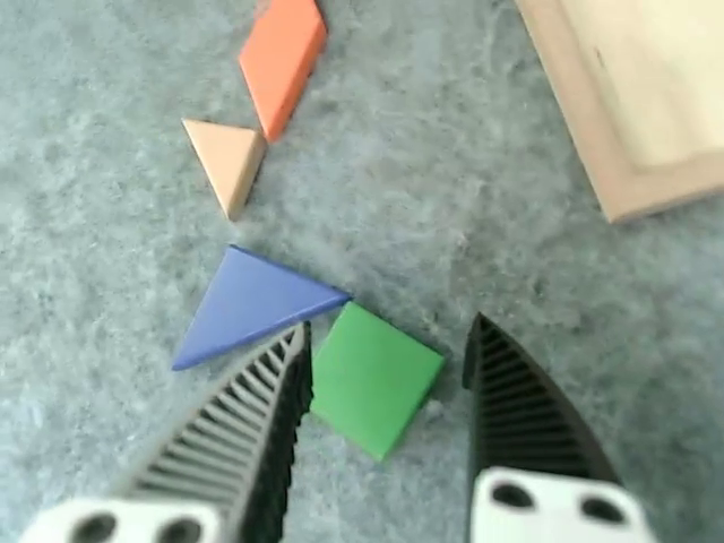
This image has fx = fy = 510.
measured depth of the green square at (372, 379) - 149 mm
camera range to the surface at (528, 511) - 73 mm
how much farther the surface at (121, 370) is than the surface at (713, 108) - 38 mm
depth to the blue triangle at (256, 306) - 166 mm
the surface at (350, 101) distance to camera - 181 mm
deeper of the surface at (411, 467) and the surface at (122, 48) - the surface at (122, 48)
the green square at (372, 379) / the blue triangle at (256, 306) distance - 46 mm
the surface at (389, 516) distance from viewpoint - 151 mm
